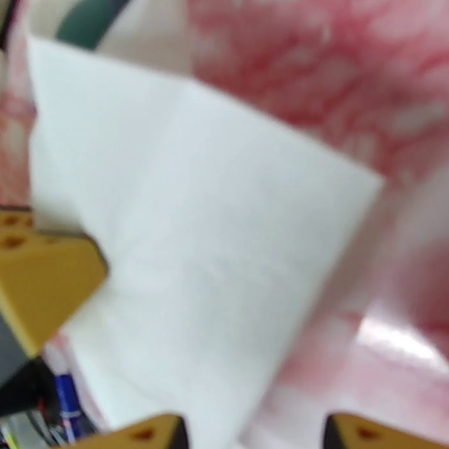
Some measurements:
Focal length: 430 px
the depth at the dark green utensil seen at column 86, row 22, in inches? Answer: about 4.8 inches
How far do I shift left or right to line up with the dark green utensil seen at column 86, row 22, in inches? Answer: 2.3 inches to the left
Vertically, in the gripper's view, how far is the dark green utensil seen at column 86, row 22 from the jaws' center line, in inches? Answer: 3.5 inches up
